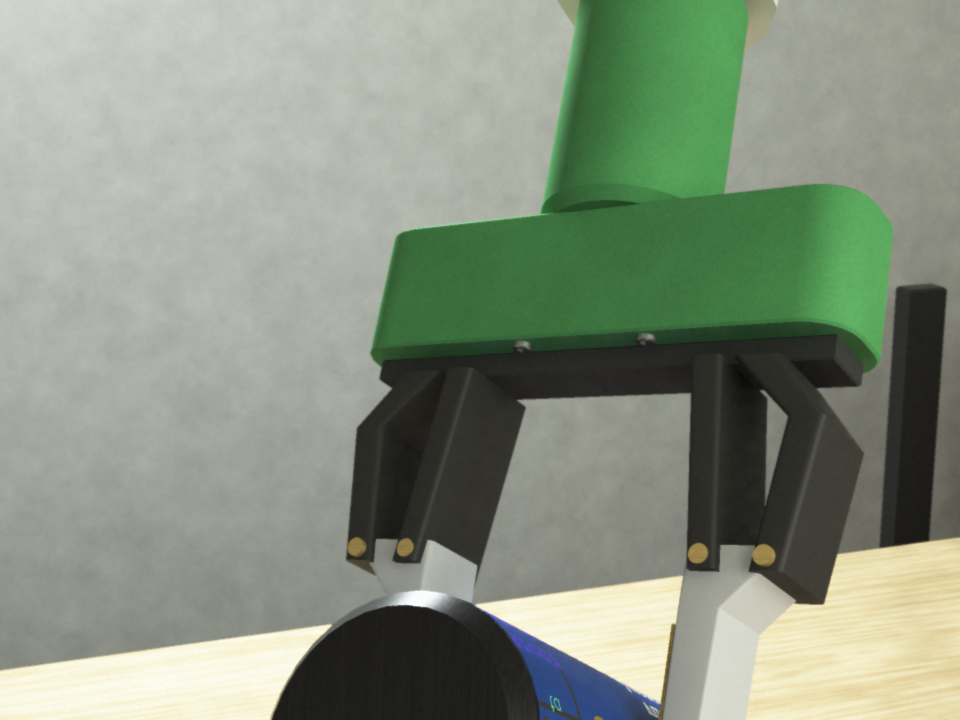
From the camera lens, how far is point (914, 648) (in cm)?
107.1

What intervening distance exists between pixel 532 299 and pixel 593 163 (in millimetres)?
36

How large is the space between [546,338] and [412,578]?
2.61 inches

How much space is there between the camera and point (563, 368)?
396 millimetres

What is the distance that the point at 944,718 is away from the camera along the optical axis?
3.192ft

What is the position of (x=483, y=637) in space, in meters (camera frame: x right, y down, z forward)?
(0.001, 0.054, 0.315)

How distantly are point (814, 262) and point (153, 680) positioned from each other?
753 millimetres

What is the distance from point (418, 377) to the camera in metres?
0.413

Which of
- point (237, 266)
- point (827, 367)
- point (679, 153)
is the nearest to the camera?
point (827, 367)

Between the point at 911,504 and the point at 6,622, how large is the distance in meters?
1.552

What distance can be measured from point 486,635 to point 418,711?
0.065ft

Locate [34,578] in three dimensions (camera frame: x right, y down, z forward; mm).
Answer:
(-761, 373, 2774)

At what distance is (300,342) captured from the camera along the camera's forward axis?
283.7 cm

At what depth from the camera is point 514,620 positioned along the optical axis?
3.660ft

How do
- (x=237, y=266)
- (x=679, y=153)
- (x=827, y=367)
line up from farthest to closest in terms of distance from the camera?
(x=237, y=266), (x=679, y=153), (x=827, y=367)

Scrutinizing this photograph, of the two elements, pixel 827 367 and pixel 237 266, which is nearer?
pixel 827 367

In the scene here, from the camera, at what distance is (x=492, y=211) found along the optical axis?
2902 millimetres

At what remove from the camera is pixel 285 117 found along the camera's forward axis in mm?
2737

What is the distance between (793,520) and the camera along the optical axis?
1.124ft

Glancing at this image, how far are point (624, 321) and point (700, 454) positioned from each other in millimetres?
40

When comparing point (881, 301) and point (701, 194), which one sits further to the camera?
point (701, 194)

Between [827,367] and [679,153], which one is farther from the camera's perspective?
[679,153]

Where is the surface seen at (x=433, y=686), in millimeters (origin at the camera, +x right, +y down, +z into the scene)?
(-9, 63, 315)
